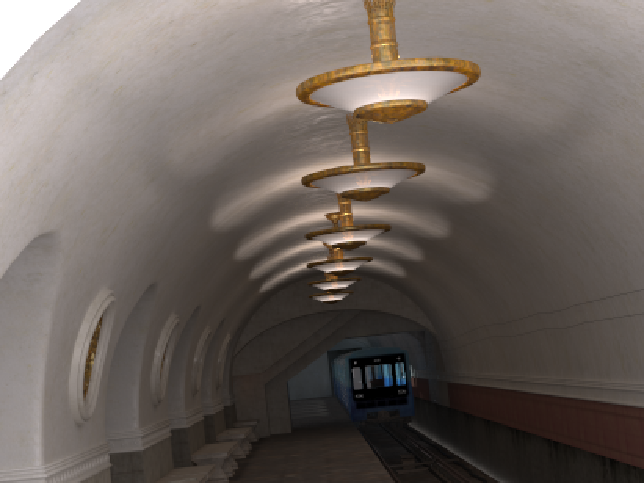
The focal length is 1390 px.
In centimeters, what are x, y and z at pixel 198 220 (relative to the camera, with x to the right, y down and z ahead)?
(-132, -22, 1487)

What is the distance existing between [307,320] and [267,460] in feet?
30.7

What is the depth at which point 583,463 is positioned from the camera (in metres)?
18.8

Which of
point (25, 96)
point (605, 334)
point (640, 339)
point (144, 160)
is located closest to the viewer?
point (25, 96)

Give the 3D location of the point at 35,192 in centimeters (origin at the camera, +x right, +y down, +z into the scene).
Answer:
(-170, -29, 829)

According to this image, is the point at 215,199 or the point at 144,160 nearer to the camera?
the point at 144,160

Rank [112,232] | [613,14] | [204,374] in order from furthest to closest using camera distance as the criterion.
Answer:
[204,374]
[112,232]
[613,14]

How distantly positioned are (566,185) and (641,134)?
3.00m

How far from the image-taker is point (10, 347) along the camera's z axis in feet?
34.5

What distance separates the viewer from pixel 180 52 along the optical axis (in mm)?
8454

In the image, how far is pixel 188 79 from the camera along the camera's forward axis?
30.1ft

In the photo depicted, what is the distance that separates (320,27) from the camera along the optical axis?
9309 mm

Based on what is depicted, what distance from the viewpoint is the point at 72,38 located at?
6.85 meters

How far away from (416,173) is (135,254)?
9.99 feet

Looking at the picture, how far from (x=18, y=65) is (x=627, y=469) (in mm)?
11348

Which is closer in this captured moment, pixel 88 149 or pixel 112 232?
pixel 88 149

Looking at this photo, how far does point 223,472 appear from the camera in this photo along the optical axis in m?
22.6

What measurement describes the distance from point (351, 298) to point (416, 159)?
2002 centimetres

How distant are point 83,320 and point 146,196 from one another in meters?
1.23

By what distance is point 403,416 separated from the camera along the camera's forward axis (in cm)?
4646

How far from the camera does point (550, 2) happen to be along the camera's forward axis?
8568 mm

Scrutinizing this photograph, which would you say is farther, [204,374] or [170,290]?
[204,374]

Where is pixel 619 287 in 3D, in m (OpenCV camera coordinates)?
(3.07, 0.48, 14.33)
